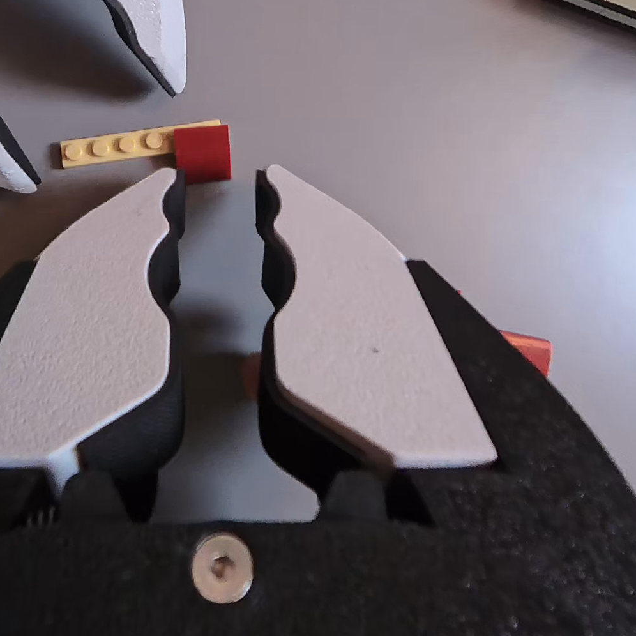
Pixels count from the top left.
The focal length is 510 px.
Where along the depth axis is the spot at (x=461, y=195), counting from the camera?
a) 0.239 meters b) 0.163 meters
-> b
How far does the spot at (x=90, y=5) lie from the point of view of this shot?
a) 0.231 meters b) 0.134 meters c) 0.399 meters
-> b
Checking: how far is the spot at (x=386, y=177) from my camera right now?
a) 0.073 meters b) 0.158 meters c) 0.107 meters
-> b
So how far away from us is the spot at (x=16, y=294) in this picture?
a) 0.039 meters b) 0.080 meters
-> b
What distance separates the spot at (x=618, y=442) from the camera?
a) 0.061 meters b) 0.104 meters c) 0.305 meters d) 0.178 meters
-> d
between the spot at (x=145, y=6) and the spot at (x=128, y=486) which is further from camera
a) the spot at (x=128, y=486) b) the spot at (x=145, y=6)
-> a
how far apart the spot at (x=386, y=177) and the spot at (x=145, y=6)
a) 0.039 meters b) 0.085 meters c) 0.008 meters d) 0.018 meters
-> b
